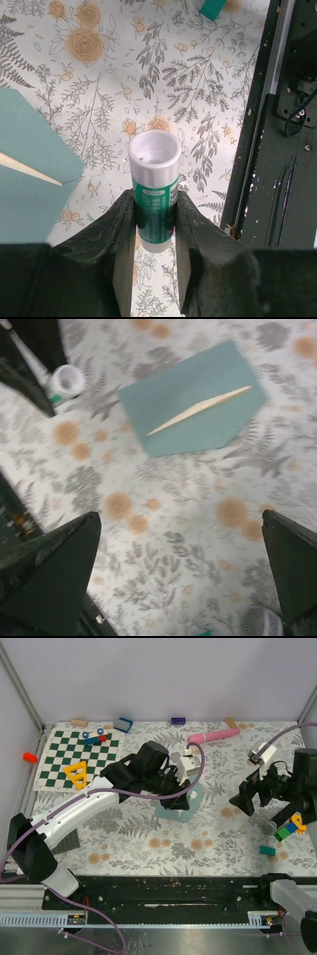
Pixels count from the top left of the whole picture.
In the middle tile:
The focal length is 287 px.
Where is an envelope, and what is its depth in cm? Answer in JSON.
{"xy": [193, 398], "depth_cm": 46.7}
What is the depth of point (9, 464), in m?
0.45
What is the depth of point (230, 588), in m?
0.41
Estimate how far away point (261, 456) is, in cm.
44.8
